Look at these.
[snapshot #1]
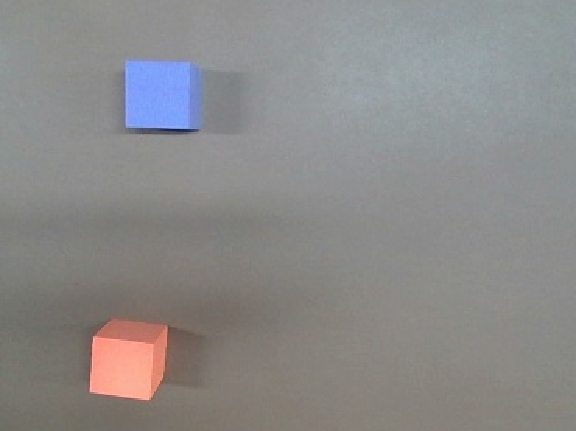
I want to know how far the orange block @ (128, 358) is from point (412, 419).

30.9 cm

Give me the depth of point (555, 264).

61.5 cm

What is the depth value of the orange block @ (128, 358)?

58.6 cm

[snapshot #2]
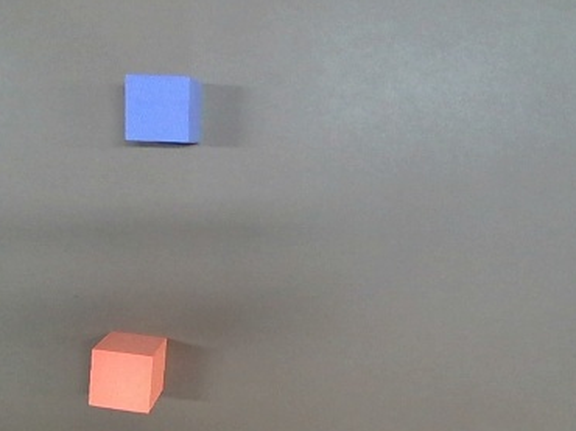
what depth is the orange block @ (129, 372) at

58.5 cm

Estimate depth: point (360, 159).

60.9 cm

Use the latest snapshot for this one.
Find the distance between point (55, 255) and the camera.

63.4 cm

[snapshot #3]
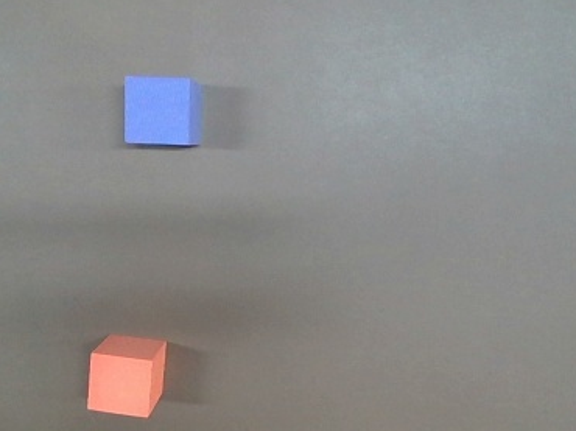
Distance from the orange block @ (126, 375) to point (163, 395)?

7.9 cm

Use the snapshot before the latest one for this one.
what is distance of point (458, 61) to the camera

59.3 cm

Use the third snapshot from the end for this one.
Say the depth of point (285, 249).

62.4 cm

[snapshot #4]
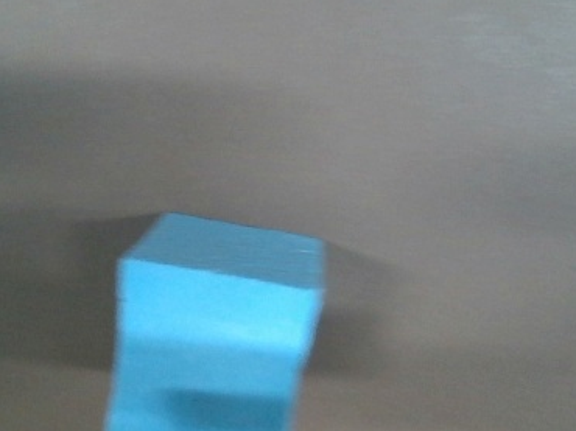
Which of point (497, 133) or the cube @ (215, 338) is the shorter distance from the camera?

the cube @ (215, 338)

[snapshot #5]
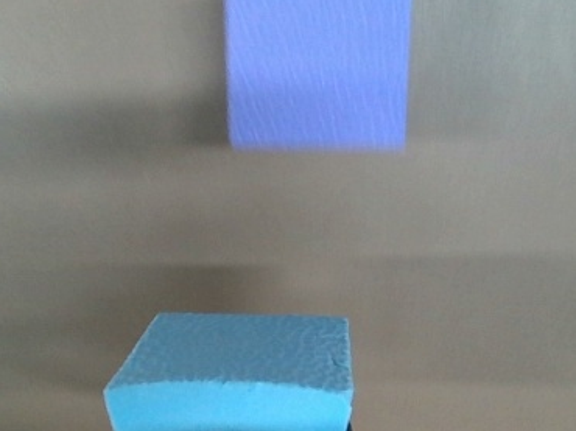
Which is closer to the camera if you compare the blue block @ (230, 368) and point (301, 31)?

the blue block @ (230, 368)

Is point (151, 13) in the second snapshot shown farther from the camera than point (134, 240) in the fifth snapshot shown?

yes

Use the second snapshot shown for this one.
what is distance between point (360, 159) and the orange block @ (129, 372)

31.1 cm

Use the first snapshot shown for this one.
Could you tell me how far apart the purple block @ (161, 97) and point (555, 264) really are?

42.3 cm

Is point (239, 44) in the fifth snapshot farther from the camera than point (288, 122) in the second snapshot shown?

no

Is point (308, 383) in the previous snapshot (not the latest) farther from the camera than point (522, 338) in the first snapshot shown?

no

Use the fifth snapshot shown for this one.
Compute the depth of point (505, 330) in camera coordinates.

27.5 cm

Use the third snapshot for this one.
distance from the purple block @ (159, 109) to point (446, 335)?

36.4 cm

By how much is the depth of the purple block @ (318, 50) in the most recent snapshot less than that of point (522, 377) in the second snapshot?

44.0 cm

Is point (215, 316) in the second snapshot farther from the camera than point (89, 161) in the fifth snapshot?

yes

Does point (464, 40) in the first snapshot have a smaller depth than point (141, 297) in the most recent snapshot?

no

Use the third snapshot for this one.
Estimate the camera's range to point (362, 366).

63.2 cm

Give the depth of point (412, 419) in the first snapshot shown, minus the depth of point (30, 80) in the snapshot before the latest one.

43.0 cm

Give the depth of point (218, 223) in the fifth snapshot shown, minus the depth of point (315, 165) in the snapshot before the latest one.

5.0 cm

